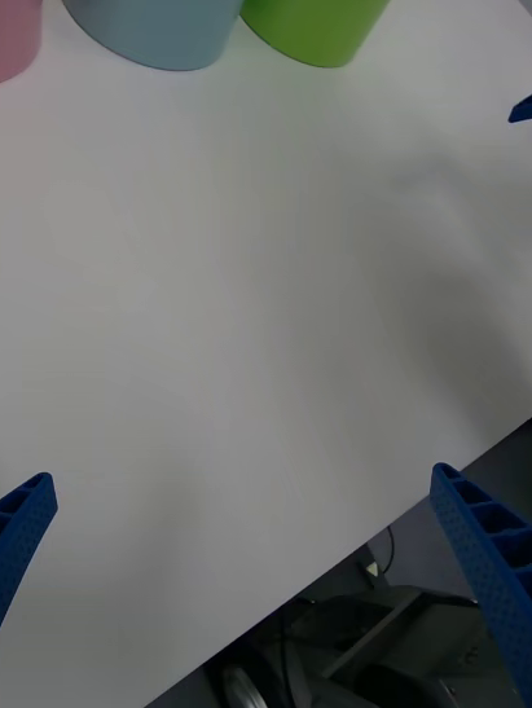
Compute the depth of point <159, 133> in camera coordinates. Approximately 0.396 metres.
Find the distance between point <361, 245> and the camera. Approximately 0.437 metres.
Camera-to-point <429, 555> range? Approximately 1.306 metres.
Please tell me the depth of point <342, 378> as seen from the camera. Approximately 0.372 metres.
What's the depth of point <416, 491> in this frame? Approximately 0.360 metres.
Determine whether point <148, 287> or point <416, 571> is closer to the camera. Point <148, 287>.
